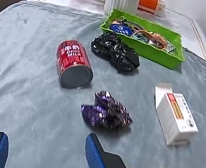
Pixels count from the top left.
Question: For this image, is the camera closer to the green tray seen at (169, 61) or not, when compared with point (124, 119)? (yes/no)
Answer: No.

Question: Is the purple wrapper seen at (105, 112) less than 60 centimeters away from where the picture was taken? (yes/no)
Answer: Yes.

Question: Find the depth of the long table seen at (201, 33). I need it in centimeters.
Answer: 84.2 centimeters.

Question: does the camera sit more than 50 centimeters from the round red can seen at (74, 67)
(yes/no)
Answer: No.

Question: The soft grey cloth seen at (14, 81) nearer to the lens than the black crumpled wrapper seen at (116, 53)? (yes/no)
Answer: Yes.

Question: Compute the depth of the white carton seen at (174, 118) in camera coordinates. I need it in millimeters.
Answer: 324 millimeters.

